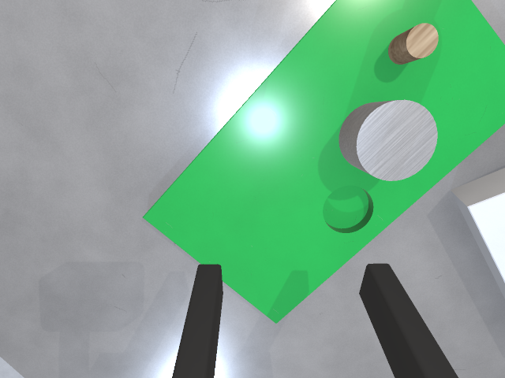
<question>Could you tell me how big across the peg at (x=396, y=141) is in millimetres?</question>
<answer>38</answer>
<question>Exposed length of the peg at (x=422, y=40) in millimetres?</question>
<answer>18</answer>
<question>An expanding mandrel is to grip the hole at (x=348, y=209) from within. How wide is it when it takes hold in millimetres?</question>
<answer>31</answer>
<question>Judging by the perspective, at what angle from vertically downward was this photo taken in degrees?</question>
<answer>15</answer>
